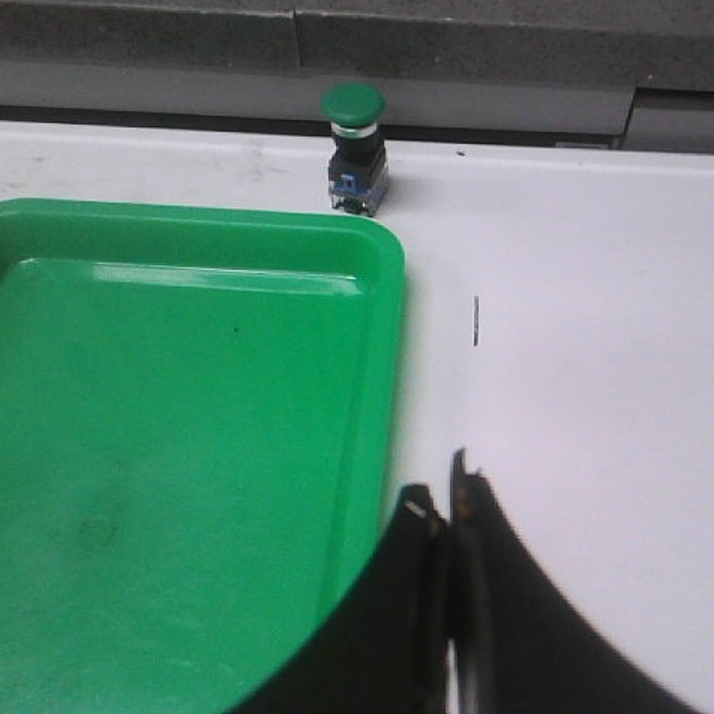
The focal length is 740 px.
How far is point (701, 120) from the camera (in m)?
0.524
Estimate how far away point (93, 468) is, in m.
0.364
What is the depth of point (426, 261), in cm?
46.2
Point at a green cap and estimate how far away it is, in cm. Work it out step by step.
Position in the image: (353, 105)
Endpoints: (323, 105), (384, 105)
Span in pixels = 384 - 323 = 61 px
True span ≈ 3.6 cm
Distance from the camera = focal length × true span / span in pixels = 740 × 3.6 / 61 = 43.7 cm
